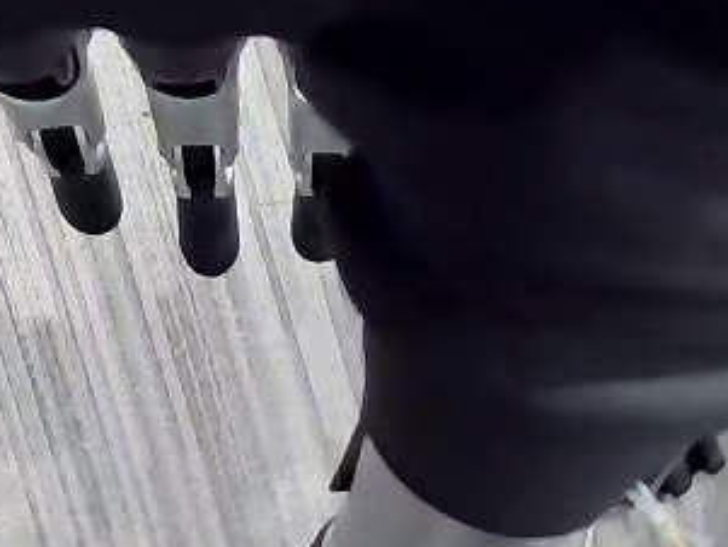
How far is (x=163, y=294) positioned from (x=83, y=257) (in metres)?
0.075

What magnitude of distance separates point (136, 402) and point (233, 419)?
3.62 inches

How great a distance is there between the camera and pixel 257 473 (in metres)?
0.662

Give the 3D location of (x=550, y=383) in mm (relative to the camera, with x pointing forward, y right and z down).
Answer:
(71, 18, 11)

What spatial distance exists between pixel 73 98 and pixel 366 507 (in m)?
0.084

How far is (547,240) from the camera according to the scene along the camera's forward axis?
64 mm

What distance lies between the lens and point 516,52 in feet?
0.186

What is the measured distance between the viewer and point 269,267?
711 millimetres

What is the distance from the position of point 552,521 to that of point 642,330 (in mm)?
38

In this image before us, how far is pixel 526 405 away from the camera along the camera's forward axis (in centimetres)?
7.4

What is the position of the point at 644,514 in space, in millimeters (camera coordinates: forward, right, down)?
(923, 347, 302)

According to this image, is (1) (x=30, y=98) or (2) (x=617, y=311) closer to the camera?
(2) (x=617, y=311)

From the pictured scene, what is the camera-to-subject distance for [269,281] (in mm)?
708

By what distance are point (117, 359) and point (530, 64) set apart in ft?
1.995

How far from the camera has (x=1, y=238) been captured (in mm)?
583

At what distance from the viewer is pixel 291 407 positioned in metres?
0.693

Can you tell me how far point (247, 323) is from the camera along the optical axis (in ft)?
2.253

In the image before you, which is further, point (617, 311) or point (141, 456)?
point (141, 456)

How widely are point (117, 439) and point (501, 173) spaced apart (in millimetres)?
600

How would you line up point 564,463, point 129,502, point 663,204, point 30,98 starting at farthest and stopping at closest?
point 129,502 → point 30,98 → point 564,463 → point 663,204

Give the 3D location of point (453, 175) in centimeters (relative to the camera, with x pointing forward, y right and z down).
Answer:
(6.5, 0.7, -0.8)

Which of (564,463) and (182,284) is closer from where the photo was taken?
(564,463)

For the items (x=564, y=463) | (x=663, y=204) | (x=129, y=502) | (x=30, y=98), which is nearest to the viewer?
(x=663, y=204)
